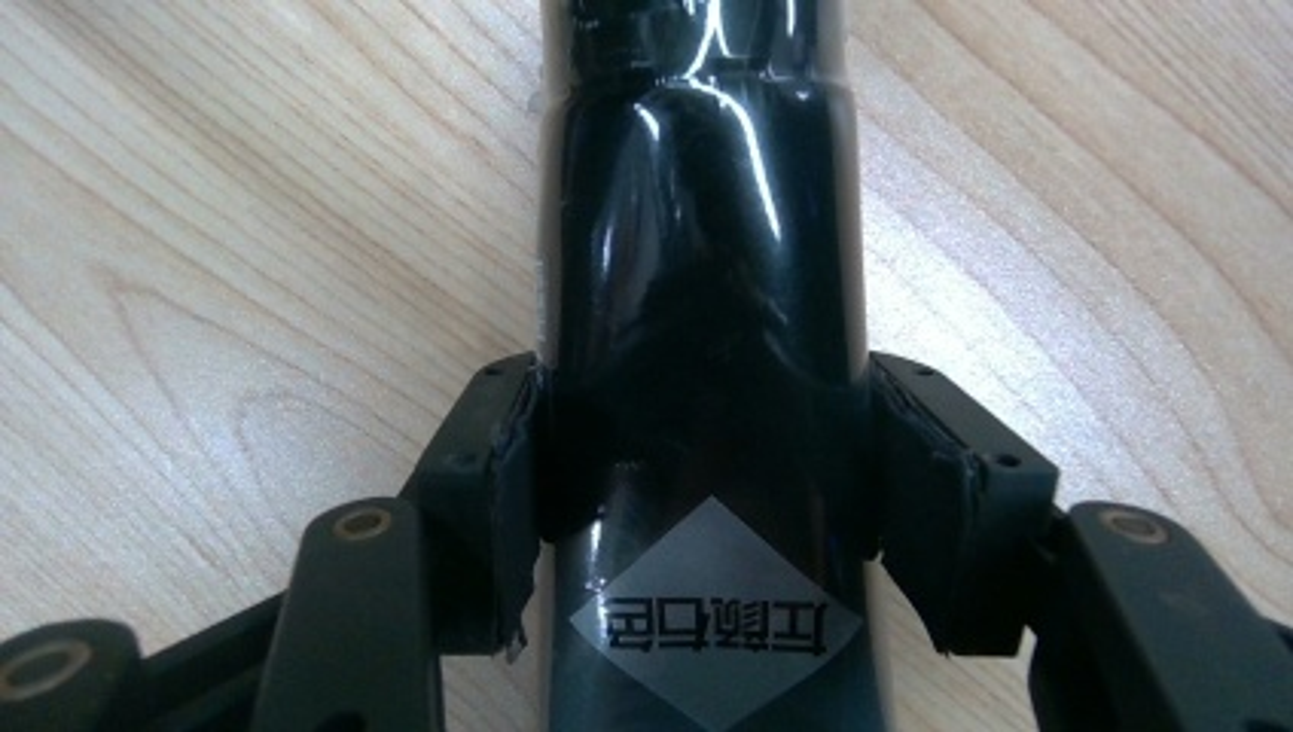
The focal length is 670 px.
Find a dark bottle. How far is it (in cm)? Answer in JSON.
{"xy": [705, 513], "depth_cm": 7.5}
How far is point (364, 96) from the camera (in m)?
0.11
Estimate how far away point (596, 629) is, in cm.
7.8
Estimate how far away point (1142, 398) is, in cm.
10.9
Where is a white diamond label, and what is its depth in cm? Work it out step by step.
Location: (712, 620)
Edges: (648, 553), (786, 691)
Size in the image = √((786 − 648)² + (691 − 553)²) = 195 px
Actual size ≈ 2.3 cm
Depth = focal length × actual size / size in the image = 670 × 2.3 / 195 = 7.9 cm
